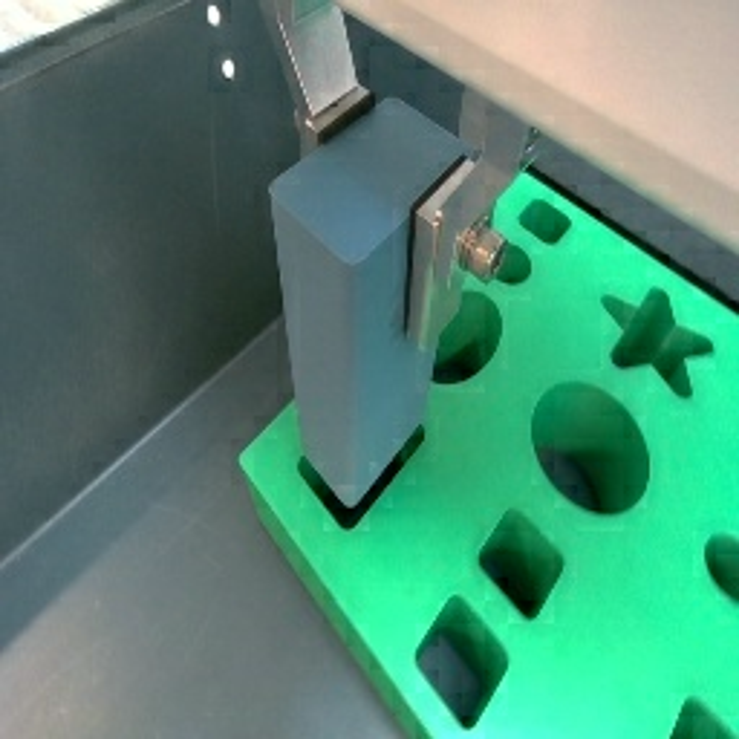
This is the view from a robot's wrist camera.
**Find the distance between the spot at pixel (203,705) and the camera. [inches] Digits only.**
7.9

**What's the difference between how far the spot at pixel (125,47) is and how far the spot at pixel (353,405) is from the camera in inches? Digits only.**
2.1

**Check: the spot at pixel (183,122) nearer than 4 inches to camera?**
nope

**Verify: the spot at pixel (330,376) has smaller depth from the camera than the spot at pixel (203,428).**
yep

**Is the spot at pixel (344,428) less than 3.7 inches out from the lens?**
nope

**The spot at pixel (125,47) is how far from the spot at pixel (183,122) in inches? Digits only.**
1.3

